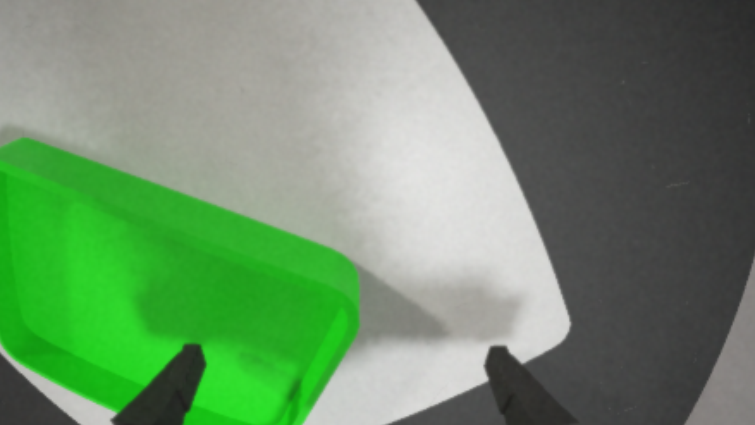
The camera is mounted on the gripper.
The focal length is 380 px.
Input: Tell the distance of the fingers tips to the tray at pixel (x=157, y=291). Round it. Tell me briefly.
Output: 8 centimetres away.
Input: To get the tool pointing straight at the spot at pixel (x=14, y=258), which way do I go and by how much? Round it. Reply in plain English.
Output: 15 centimetres to the left and 4 centimetres up, then it's aligned.
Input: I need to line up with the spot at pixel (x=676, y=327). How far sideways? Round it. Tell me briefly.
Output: My estimate is 18 centimetres to the right.
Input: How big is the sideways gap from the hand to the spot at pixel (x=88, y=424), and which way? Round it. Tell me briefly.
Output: Maybe 17 centimetres to the left.
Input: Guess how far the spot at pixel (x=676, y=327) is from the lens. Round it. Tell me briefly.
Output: That's 15 centimetres.
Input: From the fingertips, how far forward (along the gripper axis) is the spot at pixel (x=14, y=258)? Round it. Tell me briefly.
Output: 1 centimetre from the fingertips.
